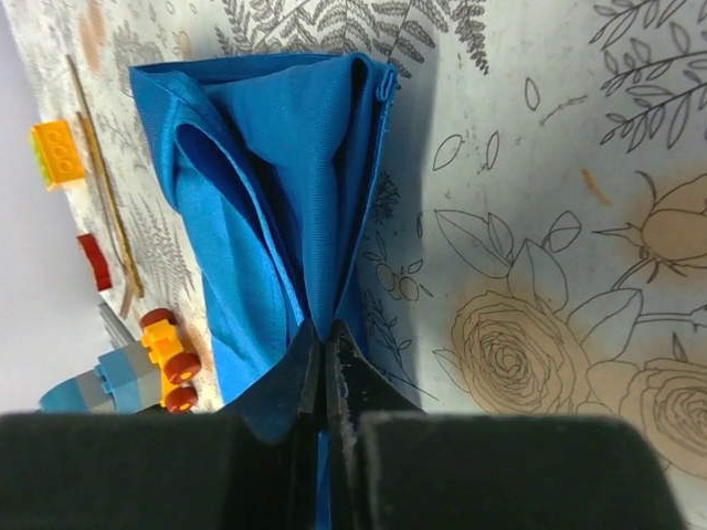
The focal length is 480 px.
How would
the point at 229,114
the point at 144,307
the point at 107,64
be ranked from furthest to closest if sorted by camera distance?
the point at 144,307 > the point at 107,64 > the point at 229,114

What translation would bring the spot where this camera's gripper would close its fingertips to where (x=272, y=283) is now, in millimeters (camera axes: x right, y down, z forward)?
(-26, -12, 55)

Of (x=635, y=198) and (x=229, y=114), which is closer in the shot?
(x=635, y=198)

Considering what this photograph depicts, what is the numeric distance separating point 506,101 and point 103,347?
0.88 metres

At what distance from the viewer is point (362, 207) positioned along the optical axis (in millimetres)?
134

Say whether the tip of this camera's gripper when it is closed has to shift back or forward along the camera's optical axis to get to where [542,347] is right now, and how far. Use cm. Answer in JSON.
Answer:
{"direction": "back", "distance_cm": 3.0}

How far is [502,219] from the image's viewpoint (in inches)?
4.56

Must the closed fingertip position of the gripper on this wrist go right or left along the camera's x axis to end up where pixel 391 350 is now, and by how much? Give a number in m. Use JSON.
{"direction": "right", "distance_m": 0.022}

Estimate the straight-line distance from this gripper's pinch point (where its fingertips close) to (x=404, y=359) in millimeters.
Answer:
33

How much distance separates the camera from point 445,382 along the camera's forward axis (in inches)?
5.96

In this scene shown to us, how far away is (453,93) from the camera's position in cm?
11.5

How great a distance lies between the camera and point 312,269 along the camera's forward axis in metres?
0.13

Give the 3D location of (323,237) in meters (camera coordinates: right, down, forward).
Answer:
(-0.008, -0.007, 0.130)

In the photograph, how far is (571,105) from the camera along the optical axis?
95mm

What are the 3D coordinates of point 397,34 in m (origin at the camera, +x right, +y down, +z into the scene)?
(0.011, -0.058, 0.122)

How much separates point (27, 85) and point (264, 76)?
2.266 ft

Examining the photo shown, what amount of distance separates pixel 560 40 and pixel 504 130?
0.02m

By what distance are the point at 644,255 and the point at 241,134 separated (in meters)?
0.13

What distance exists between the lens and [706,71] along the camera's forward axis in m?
0.08

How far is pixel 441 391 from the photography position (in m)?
0.15

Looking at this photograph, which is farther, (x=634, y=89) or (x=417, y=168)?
(x=417, y=168)

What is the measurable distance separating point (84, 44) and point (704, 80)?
1.292 feet

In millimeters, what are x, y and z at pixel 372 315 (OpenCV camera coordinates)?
(7, 18, 170)

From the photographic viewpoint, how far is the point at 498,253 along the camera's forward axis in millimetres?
120

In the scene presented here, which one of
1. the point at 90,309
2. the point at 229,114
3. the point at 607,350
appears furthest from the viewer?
the point at 90,309

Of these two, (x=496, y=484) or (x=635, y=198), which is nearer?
(x=496, y=484)

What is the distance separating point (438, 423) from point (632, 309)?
8.2 centimetres
